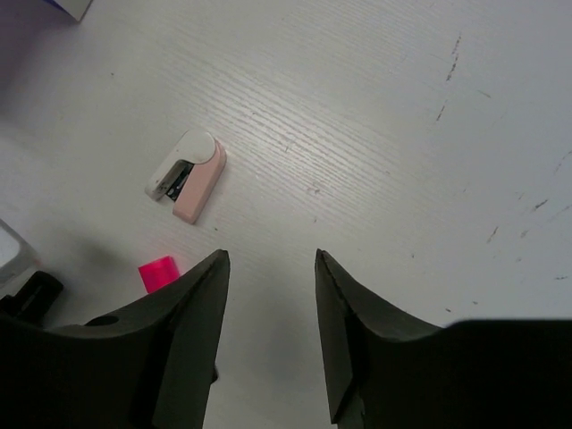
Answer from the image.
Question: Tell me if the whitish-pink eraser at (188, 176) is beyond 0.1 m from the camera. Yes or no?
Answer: yes

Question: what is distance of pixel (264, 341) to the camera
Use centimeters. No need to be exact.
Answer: 28 cm

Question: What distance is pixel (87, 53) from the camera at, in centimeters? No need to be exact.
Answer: 28 cm

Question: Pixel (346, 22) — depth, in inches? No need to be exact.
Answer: 11 in

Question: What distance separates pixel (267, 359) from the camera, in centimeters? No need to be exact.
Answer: 28 cm

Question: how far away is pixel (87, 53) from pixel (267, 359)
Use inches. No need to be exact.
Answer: 11 in

